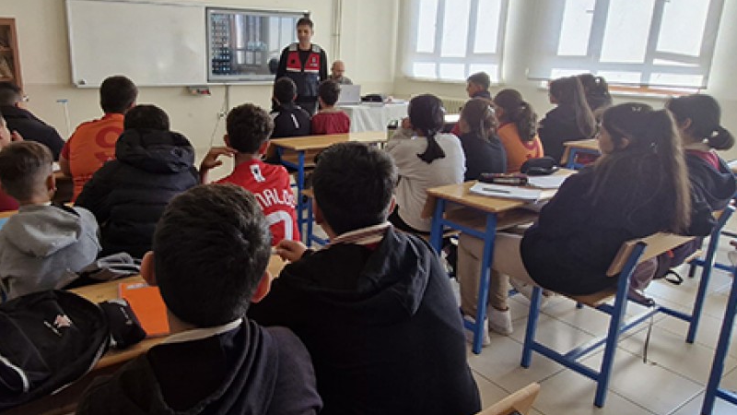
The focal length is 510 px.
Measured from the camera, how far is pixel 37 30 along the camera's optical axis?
5071 millimetres

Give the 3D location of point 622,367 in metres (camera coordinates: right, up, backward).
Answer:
(1.13, -0.72, -2.60)

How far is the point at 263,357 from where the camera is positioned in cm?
75

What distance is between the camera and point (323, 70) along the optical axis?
16.9ft

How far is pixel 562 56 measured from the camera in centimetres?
652

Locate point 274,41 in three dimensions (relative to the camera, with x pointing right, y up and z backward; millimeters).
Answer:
(-1352, 2323, -6977)

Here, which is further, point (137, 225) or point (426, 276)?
point (137, 225)

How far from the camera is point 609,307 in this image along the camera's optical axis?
2275 mm

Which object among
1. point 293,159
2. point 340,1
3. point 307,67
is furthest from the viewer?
point 340,1

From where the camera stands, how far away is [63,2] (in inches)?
203

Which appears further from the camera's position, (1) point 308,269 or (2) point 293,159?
(2) point 293,159

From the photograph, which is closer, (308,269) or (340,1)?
(308,269)

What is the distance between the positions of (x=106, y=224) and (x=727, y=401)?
2.53m

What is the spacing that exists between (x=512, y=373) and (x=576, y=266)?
61 cm

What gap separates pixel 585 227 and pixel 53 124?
5.64 metres

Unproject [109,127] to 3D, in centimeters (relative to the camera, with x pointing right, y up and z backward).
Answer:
(-135, 41, -249)

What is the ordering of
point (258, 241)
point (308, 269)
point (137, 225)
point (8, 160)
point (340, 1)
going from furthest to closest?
point (340, 1), point (137, 225), point (8, 160), point (308, 269), point (258, 241)

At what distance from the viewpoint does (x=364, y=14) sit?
8.00m

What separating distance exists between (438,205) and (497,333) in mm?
736

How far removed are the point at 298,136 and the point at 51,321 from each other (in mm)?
3056

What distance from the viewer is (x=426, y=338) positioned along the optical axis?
42.0 inches

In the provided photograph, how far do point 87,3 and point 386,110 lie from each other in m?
3.64

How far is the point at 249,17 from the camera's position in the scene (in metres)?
6.63
